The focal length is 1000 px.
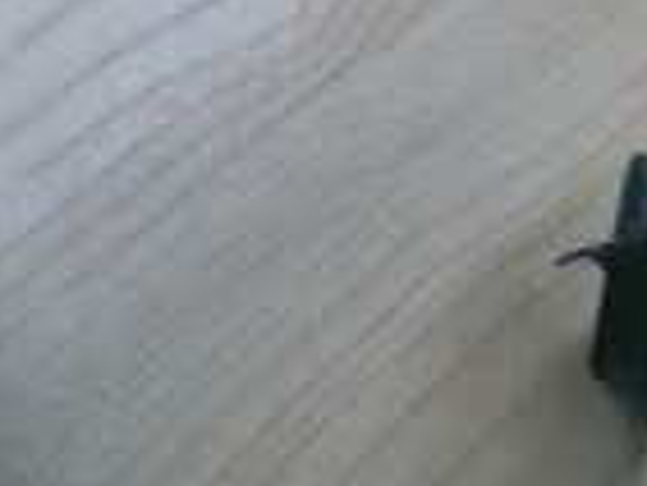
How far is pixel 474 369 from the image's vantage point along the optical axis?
0.354ft

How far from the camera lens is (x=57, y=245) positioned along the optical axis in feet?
0.35

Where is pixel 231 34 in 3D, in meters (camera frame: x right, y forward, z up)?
(-0.011, 0.121, 0.025)

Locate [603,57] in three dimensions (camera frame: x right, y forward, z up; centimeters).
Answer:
(3.3, 12.7, 2.3)

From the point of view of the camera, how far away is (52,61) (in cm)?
11.6

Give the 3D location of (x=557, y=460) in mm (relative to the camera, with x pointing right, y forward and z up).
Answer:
(23, 105, -22)

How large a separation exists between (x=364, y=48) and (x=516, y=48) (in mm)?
18

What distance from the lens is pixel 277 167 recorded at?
11.4 cm

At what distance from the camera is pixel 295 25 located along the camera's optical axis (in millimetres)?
123

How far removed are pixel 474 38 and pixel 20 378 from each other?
68mm

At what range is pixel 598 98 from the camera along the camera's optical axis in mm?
125

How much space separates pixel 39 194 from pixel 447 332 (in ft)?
0.15

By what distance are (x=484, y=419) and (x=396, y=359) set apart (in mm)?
10

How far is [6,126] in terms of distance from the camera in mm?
111

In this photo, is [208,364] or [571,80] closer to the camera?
[208,364]

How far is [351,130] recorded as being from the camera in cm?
11.8

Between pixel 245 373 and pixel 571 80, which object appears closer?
pixel 245 373

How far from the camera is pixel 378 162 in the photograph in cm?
11.6

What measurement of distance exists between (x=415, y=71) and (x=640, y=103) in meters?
0.03
